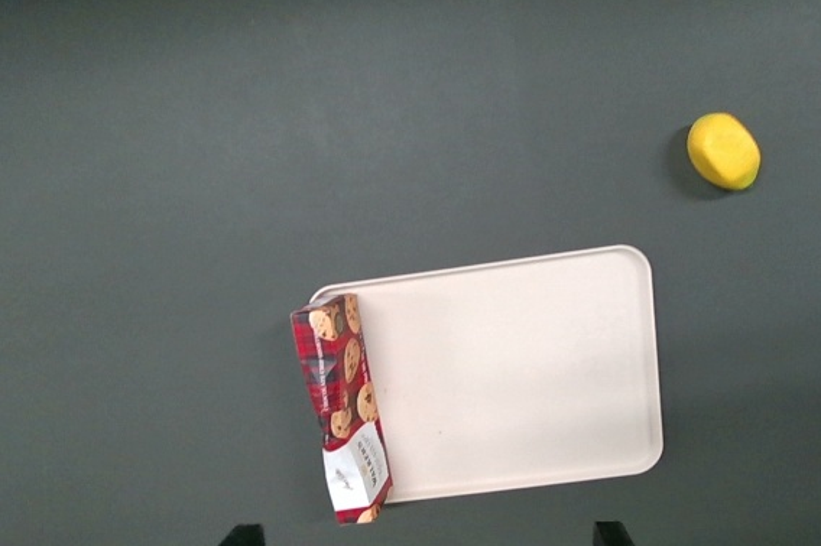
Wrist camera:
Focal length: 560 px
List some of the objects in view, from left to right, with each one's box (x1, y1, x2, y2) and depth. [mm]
- red cookie box: [291, 295, 392, 523], 546 mm
- white rectangular tray: [312, 246, 662, 503], 627 mm
- yellow lemon: [687, 113, 760, 191], 538 mm

